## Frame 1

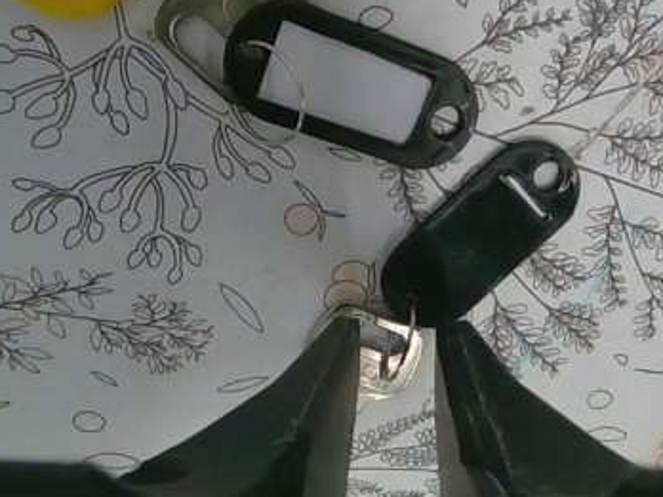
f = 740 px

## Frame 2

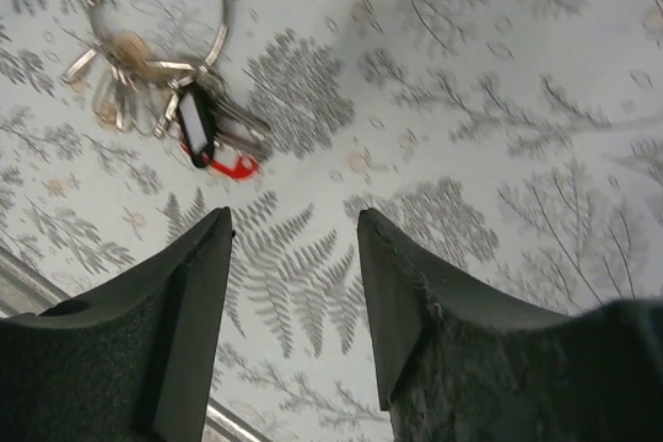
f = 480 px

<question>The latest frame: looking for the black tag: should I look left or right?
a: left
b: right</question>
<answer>a</answer>
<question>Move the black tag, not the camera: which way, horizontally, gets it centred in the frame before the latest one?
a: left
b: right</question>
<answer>a</answer>
